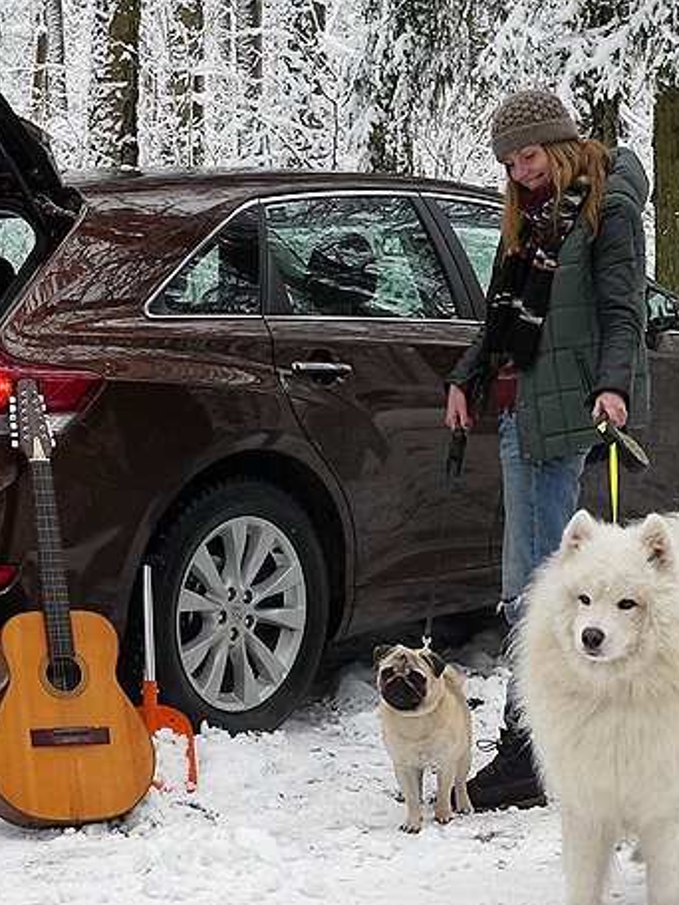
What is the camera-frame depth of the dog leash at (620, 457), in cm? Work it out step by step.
Opposite edges: (603, 420), (619, 521)
True size across the view: about 29.6 cm
Apparent size = sqrt((619 - 603)^2 + (521 - 420)^2) = 102 px
Focal length: about 1560 px
Distance from the camera = focal length * true size / apparent size = 1560 * 29.6 / 102 = 452.7 cm
